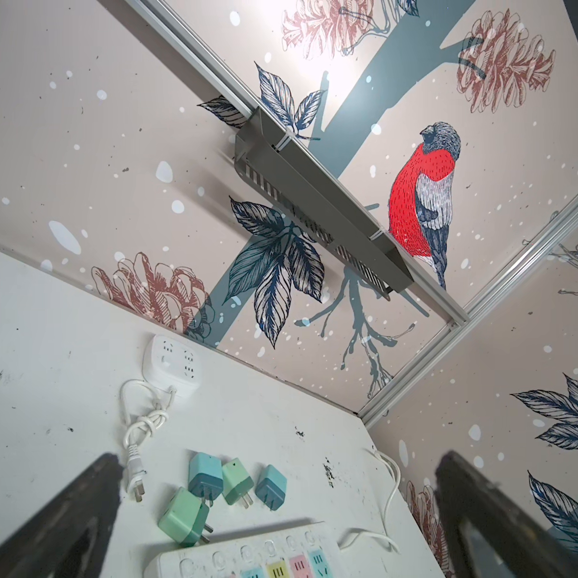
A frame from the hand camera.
Q1. Can you tell me whether the white power strip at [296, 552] is more than 0.3m from the gripper's fingertips in a straight line?
(A) Yes
(B) No
A1. (A) Yes

Q2. Would moving the gripper ahead by 0.1m leave its fingertips short of the teal plug at [206, 482]?
(A) Yes
(B) No
A2. (A) Yes

Q3. Which side of the image would the teal plug at [206, 482] move toward on its way to the white power strip, the left or the right?
(A) right
(B) left
A3. (A) right

Q4. Should the green plug at [238, 482] go left or right, in this view, to end up in line with the gripper?
(A) left
(B) right
A4. (B) right

Q5. Would the gripper fingertips overshoot the green plug at [238, 482] given a forward move of 0.5m?
(A) Yes
(B) No
A5. (A) Yes

